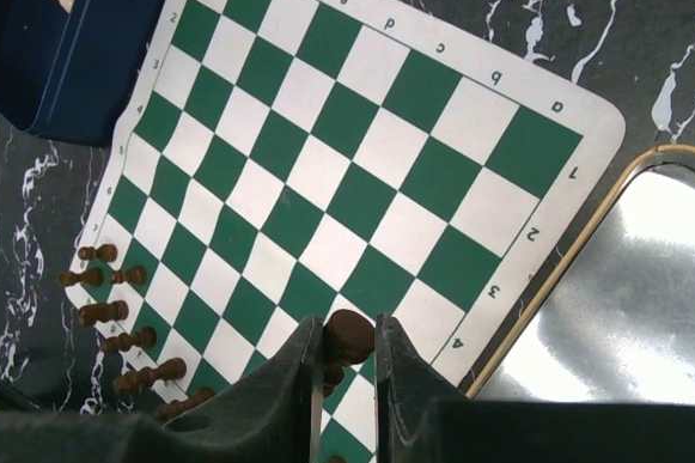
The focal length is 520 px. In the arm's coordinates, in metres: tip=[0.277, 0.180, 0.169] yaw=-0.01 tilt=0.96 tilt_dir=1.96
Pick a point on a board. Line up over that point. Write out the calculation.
Board: pixel (348, 152)
Where the gripper would land: (350, 327)
Error right in the image ≈ -0.090 m
Error up in the image ≈ 0.085 m
Image right, in the arm's axes = (cos(yaw), sin(yaw)) = (cos(-0.01), sin(-0.01)) = (1.000, -0.010)
Image up, in the arm's axes = (-sin(yaw), cos(yaw)) = (0.010, 1.000)
Move = error right × image right + error up × image up = -0.090 × (1.000, -0.010) + 0.085 × (0.010, 1.000) = (-0.089, 0.086) m
Goal = tip + move = (0.277, 0.180) + (-0.089, 0.086) = (0.188, 0.266) m
Distance to move = √((-0.089)² + 0.086²) = 0.124 m
Lined up before moving (within 0.02 m)? 0.124 ≥ 0.02, so no
